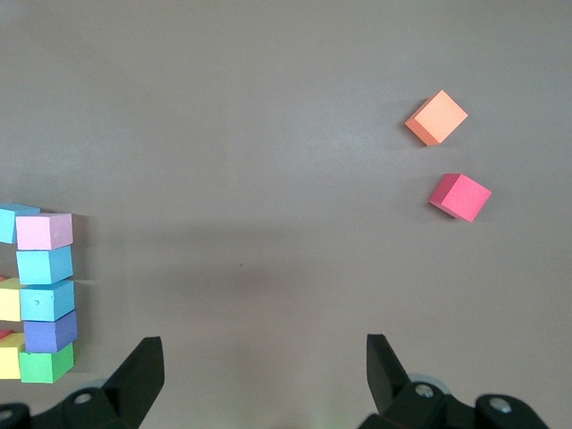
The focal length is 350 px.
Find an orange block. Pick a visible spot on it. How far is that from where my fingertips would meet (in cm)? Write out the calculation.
Where the fingertips would meet: at (265, 341), depth ≈ 16.4 cm
Orange block: at (440, 115), depth ≈ 55.2 cm
Ahead = object depth - fingertip depth = 55.2 - 16.4 = 38.8 cm
Right of the fingertips ≈ 25.4 cm
Down from the fingertips ≈ -22.1 cm
Straight-line distance = sqrt(ahead^2 + right^2 + down^2) = sqrt(38.8^2 + 25.4^2 + (-22.1)^2) = 51.4 cm
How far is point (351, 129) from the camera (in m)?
0.617
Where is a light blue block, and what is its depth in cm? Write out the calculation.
Position in the image: (40, 267)
Opposite edges: (43, 251), (46, 284)
Size in pixels = sqrt((46 - 43)^2 + (284 - 251)^2) = 33 px
Real size ≈ 6.0 cm
Distance from the camera = focal length * real size / size in pixels = 350 * 6.0 / 33 = 63.6 cm
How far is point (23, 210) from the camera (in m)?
0.623
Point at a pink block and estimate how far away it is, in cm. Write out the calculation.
Position in the image: (458, 196)
Opposite edges: (440, 184), (480, 209)
Size in pixels = sqrt((480 - 440)^2 + (209 - 184)^2) = 47 px
Real size ≈ 7.7 cm
Distance from the camera = focal length * real size / size in pixels = 350 * 7.7 / 47 = 57.3 cm
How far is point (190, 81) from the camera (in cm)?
62.0
